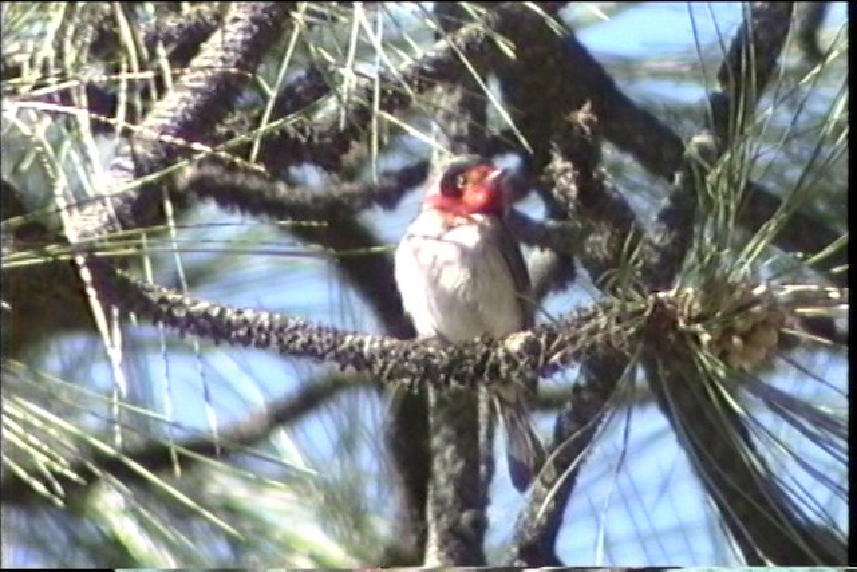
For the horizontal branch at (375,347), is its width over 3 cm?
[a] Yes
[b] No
b
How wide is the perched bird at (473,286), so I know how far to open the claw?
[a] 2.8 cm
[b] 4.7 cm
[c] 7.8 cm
b
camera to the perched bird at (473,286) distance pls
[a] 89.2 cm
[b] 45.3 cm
a
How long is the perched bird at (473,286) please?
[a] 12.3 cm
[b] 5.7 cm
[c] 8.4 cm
a
